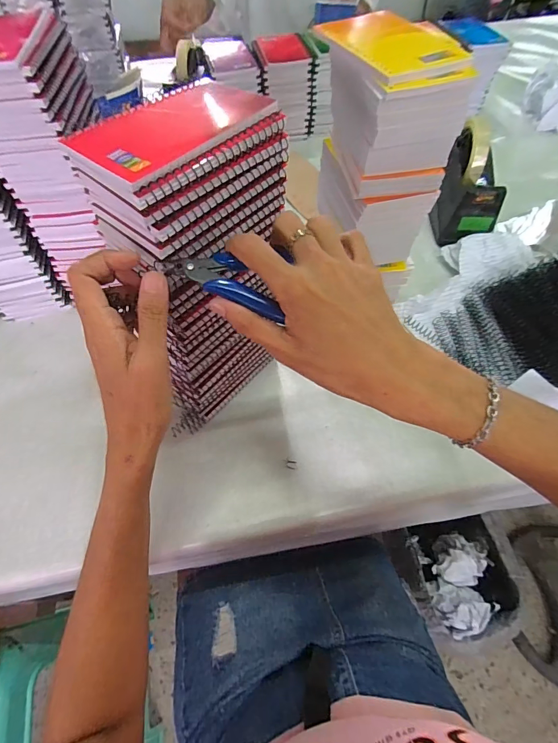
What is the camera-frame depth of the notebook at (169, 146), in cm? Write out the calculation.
Opposite edges: (94, 178), (262, 94)
Physical size across the line of sight ≈ 12.7 cm
Apparent size = √((262 − 94)² + (178 − 94)²) = 188 px
Focal length ≈ 370 px
Depth = focal length × physical size / apparent size = 370 × 12.7 / 188 = 25.0 cm
